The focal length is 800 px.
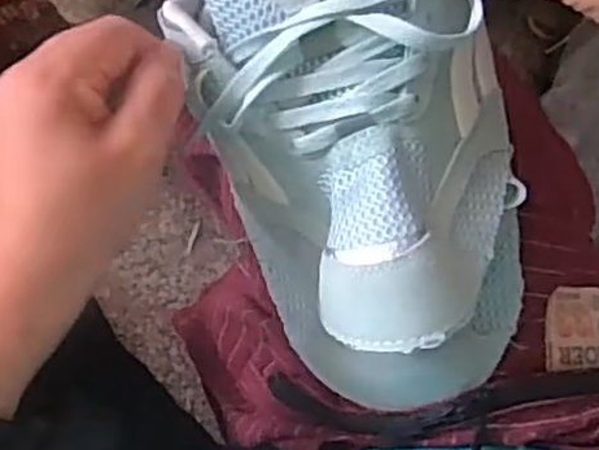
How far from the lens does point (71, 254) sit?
29.7 cm

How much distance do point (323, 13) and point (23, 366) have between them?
6.95 inches

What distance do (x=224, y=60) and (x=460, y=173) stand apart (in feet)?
0.363

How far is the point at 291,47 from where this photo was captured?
1.055 ft

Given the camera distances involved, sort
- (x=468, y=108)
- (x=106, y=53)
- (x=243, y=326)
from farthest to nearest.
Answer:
1. (x=243, y=326)
2. (x=468, y=108)
3. (x=106, y=53)

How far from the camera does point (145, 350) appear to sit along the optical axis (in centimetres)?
81.6

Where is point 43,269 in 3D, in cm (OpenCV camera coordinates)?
(-9.4, 1.6, 29.2)

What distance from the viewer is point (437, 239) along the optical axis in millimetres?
321

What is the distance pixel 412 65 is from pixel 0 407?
20.5cm

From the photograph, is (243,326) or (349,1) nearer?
(349,1)

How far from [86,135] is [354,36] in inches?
4.48

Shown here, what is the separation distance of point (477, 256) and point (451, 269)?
18 millimetres

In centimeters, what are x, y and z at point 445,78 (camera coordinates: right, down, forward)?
(6.1, -6.1, 33.5)

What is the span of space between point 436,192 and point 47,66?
161 millimetres

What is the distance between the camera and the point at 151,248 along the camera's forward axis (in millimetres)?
809

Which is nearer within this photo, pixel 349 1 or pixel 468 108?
pixel 349 1

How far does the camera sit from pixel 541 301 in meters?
0.375

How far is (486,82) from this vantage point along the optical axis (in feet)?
1.167

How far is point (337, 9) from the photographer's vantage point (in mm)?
313

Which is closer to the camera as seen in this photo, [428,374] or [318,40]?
[318,40]

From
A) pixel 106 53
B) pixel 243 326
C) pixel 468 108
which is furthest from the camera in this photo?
pixel 243 326

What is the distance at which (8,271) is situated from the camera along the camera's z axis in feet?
0.960

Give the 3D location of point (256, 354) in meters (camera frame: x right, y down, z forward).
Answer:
(-0.024, 0.071, 0.442)
